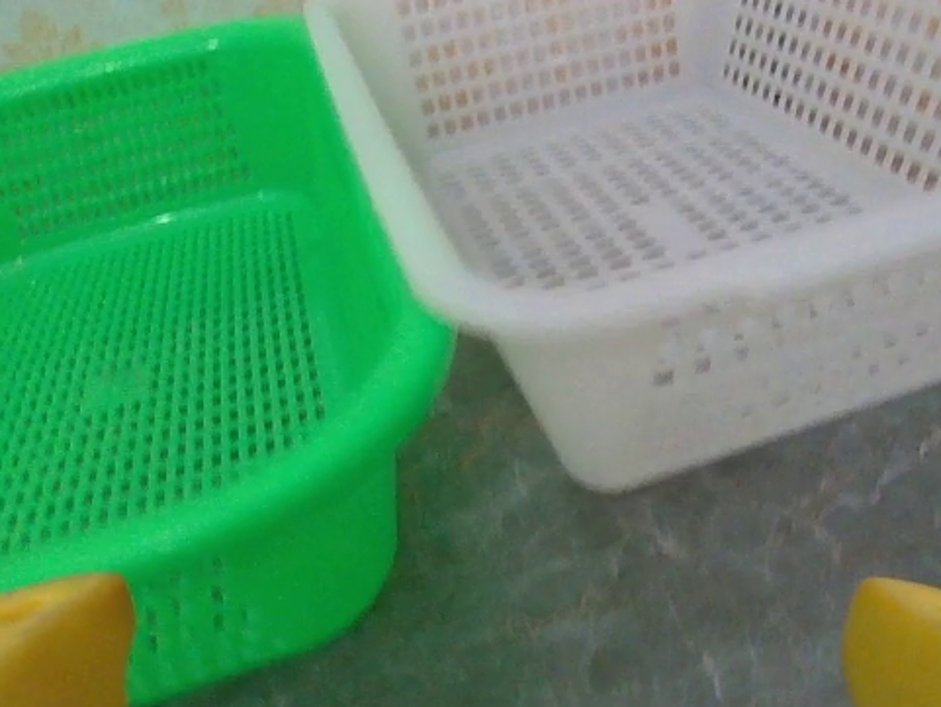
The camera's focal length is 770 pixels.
If the gripper were moved 0.11 m forward, would its fingertips pass beyond the green basket at column 149, row 353?

No.

Would reaching the white basket at column 752, row 171 require the gripper fingertips to move farther than 0.5 m in a straight line?

No.

If you had to move the green basket at column 149, row 353 by hand to line it up with the gripper, which sideways direction in the image would you move it?

Right.

Image-space vertical direction needed to move the white basket at column 752, row 171 onto the green basket at column 149, row 353: up or down?

Down.

